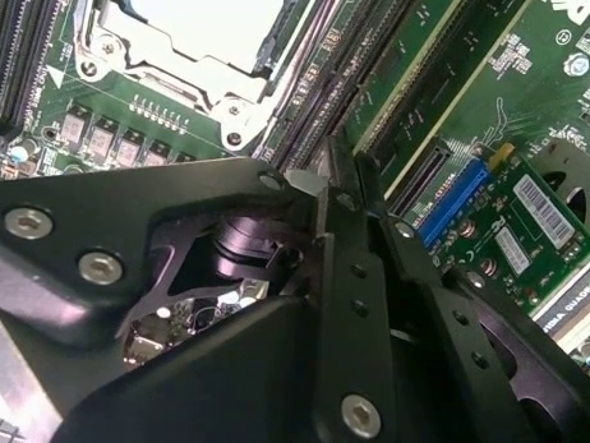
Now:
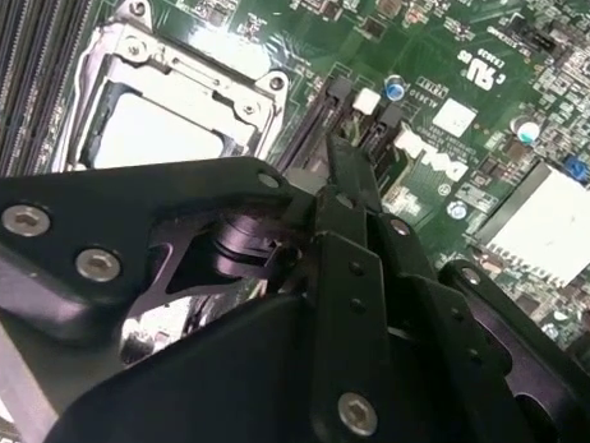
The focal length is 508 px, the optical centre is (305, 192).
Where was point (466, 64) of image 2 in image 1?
out of view
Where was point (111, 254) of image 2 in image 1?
on the gripper
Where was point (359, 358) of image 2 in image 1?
on the gripper
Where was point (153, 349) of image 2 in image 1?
hidden
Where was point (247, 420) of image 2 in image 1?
on the gripper
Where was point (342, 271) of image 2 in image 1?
on the gripper
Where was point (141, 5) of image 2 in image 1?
out of view
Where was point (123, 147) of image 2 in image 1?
out of view
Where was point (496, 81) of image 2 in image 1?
out of view
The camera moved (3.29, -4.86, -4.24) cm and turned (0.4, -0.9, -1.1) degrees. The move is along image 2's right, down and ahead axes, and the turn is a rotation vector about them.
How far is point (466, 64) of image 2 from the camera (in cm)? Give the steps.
Match in image 1: out of view, so can't triangulate
Depth by eye ≈ 18.6 cm
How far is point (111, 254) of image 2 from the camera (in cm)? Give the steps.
Match in image 1: it moves with the camera, so can't triangulate
Depth by eye ≈ 7.4 cm
